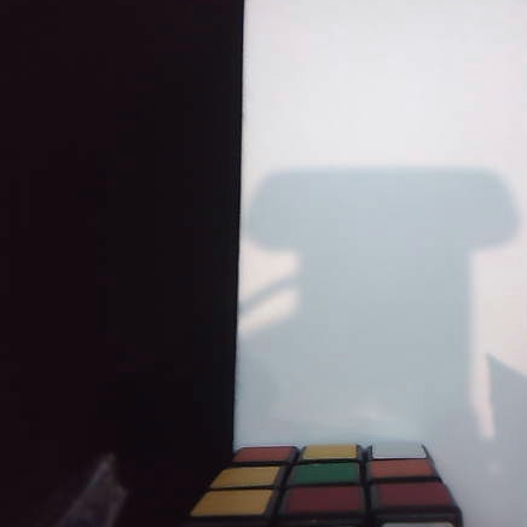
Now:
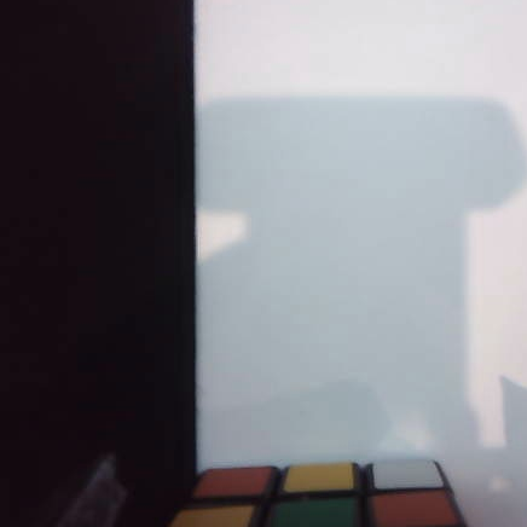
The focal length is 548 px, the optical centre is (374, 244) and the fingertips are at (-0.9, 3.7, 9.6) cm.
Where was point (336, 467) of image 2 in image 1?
[344, 446]
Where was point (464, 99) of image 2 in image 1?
[461, 167]
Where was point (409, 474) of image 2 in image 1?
[401, 451]
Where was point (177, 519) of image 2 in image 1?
[215, 480]
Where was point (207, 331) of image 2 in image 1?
[247, 339]
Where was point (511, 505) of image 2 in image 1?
[497, 486]
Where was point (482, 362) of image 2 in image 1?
[480, 364]
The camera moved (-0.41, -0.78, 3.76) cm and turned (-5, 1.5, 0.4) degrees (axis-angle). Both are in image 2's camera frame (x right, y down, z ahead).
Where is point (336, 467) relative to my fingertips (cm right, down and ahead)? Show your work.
In image 1: (344, 446)
Lens distortion: small
Without the rotation = (344, 446) rotated by (5, -1.5, -0.4) degrees = (332, 394)
Disparity in y = 394 - 467 = -73 px
Pixels from centre = 394 - 244 = 150 px
Depth = (focal length × move down - pixels from centre × move ahead) / disparity = (548 × (-0.78) - 150 × 3.76) / (-73) = (-427.44 - 564) / (-73) = -991.44 / (-73) = 13.6 cm
Right of the camera = (x - centre x) × depth / focal length = (336 - 374) × 13.6 / 548 = -0.9 cm
Down from the camera = (y - centre y) × depth / focal length = (467 - 244) × 13.6 / 548 = 5.5 cm
Offset = (right, down, depth) - fingertips = (-0.9, 5.5, 13.6) - (-0.9, 3.7, 9.6) = (0.0, 1.8, 4.0) cm
Would the fingertips close on that exact spot? no
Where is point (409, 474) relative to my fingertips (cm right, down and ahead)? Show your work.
In image 1: (401, 451)
Lens distortion: small
Without the rotation = (401, 451) rotated by (5, -1.5, -0.4) degrees = (387, 398)
Disparity in y = 398 - 474 = -76 px
Pixels from centre = 398 - 244 = 154 px
Depth = (focal length × move down - pixels from centre × move ahead) / disparity = (548 × (-0.78) - 154 × 3.76) / (-76) = (-427.44 - 579.04) / (-76) = -1006.48 / (-76) = 13.2 cm
Right of the camera = (x - centre x) × depth / focal length = (409 - 374) × 13.2 / 548 = 0.8 cm
Down from the camera = (y - centre y) × depth / focal length = (474 - 244) × 13.2 / 548 = 5.5 cm
Offset = (right, down, depth) - fingertips = (0.8, 5.5, 13.2) - (-0.9, 3.7, 9.6) = (1.7, 1.8, 3.6) cm
Would the fingertips close on that exact spot? no
